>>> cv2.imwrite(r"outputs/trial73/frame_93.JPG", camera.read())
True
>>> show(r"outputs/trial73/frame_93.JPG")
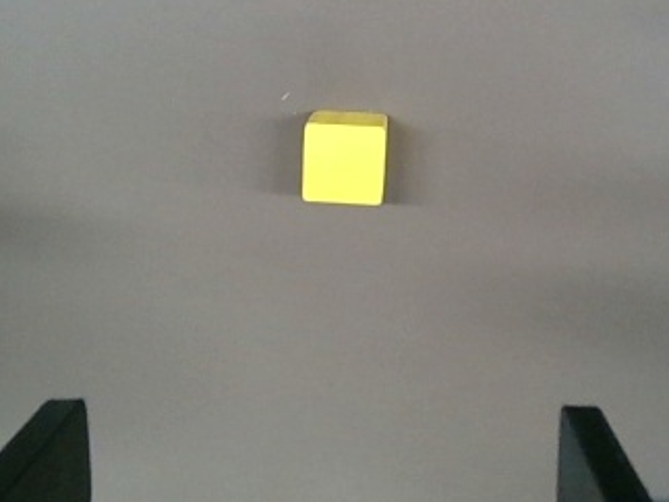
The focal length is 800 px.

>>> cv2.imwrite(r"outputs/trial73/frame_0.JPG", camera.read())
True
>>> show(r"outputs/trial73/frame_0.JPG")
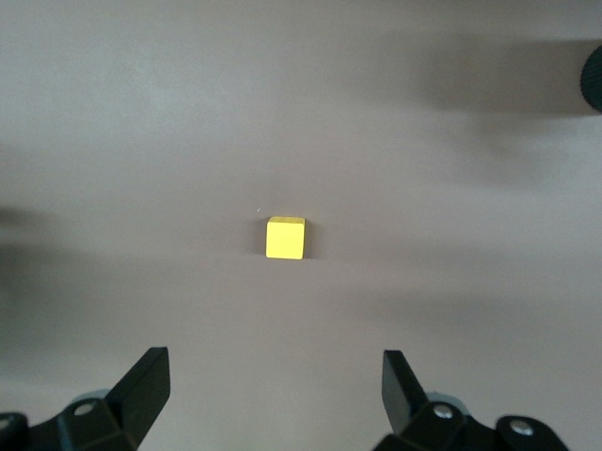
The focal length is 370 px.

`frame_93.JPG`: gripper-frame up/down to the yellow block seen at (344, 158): 0.7 centimeters up.
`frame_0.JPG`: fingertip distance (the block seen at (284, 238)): 32.6 centimeters.
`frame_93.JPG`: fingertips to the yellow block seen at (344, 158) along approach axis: 32.6 centimeters.
